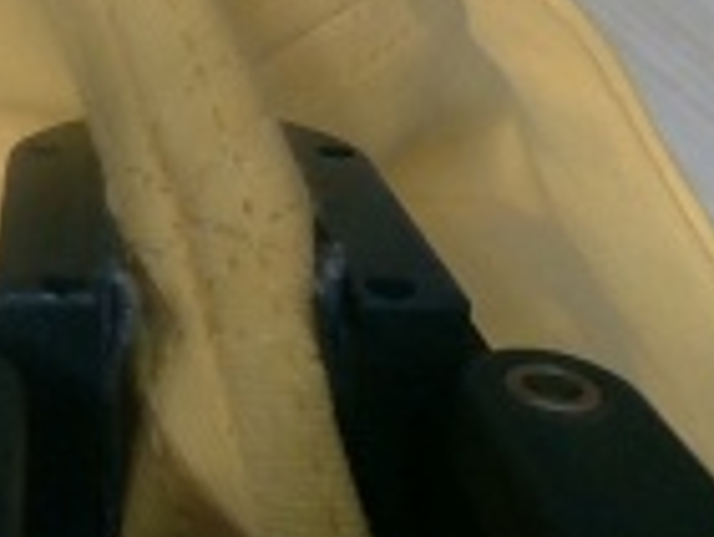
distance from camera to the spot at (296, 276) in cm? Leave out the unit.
8.9

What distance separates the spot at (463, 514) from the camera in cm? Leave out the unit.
7.9

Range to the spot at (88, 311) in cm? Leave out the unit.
7.8

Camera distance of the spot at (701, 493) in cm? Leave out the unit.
7.0

